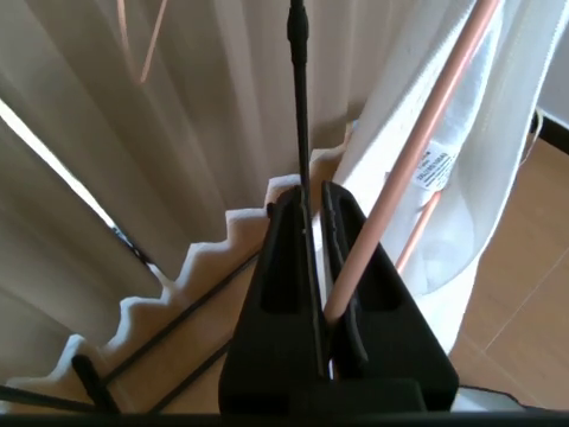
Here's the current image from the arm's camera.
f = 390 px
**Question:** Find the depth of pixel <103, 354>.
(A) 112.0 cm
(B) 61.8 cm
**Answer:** (A)

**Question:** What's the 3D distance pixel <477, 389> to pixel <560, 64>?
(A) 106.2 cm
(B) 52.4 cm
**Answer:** (A)

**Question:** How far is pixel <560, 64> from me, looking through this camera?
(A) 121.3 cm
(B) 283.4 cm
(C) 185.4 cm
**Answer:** (A)

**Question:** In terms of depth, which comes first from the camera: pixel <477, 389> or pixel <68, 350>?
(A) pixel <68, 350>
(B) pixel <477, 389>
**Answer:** (B)

